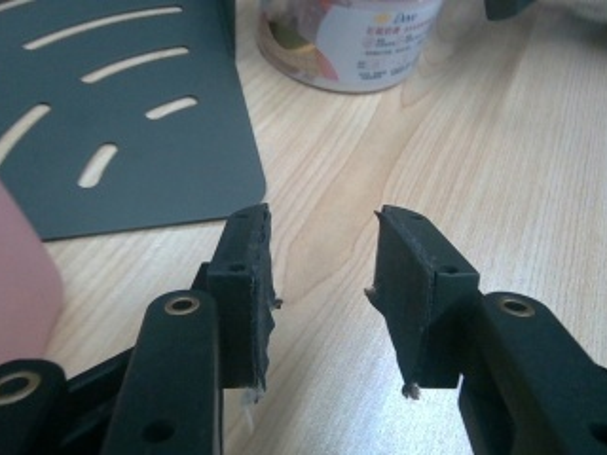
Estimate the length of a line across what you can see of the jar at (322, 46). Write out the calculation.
Actual size ≈ 8.2 cm
Opposite edges: (260, 46), (422, 46)
Size in pixels = 422 − 260 = 162 px
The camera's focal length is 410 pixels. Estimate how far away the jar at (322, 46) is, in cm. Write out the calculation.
Depth = focal length × actual size ÷ size in pixels = 410 × 8.2 ÷ 162 = 20.8 cm
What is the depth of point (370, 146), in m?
0.195
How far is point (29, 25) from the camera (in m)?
0.216
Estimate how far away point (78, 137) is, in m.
0.177
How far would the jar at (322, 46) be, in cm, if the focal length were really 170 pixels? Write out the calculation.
Depth = focal length × actual size ÷ size in pixels = 170 × 8.2 ÷ 162 = 8.6 cm
